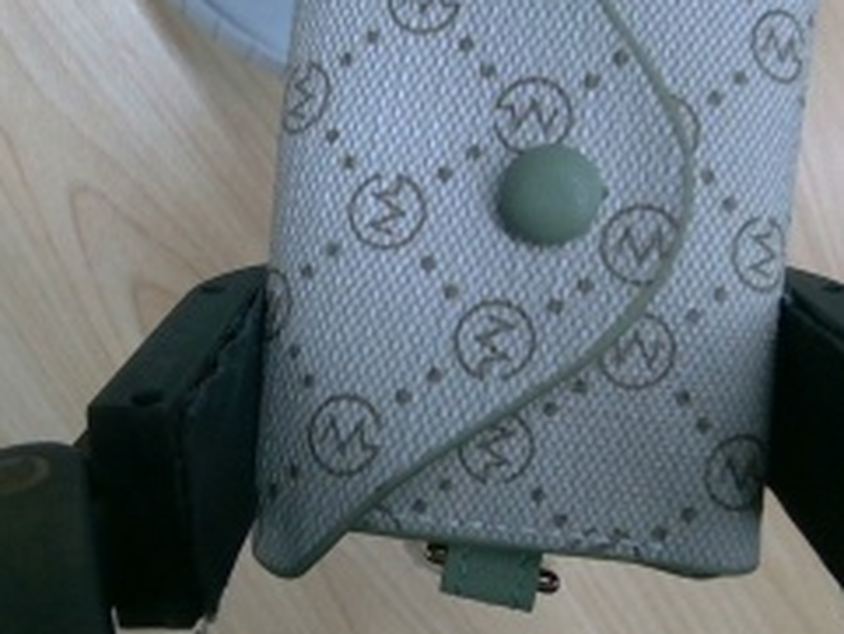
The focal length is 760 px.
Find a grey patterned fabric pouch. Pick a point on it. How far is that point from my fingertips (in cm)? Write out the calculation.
Where the fingertips would meet: at (507, 310), depth ≈ 11.2 cm
Grey patterned fabric pouch: at (548, 197), depth ≈ 7.8 cm
Ahead = object depth − fingertip depth = 7.8 − 11.2 = -3.4 cm
Right of the fingertips ≈ 0.2 cm
Down from the fingertips ≈ -1.3 cm
Total distance = √(ahead² + right² + down²) = √((-3.4)² + 0.2² + (-1.3)²) = 3.6 cm
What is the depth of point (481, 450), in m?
0.082
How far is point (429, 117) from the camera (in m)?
0.080
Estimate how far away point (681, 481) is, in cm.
8.1
